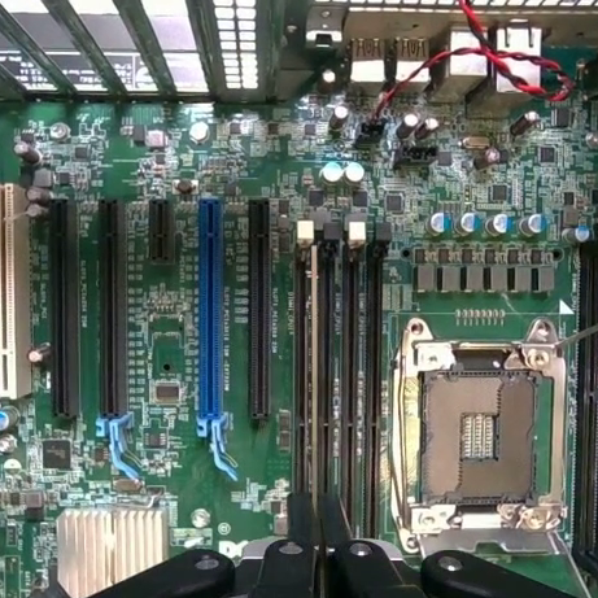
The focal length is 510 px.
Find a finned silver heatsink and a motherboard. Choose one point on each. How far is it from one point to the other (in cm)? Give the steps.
Finned silver heatsink: pixel (109, 545), depth ≈ 21.6 cm
Motherboard: pixel (215, 310), depth ≈ 21.1 cm
Gap in the image plane ≈ 11.0 cm
Depth gap = 21.6 - 21.1 = 0.5 cm
Distance = sqrt(gap in the image plane^2 + depth gap^2) = sqrt(11.0^2 + 0.5^2) = 11.0 cm
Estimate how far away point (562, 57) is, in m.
0.210
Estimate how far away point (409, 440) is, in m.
0.223
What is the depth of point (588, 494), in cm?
22.5
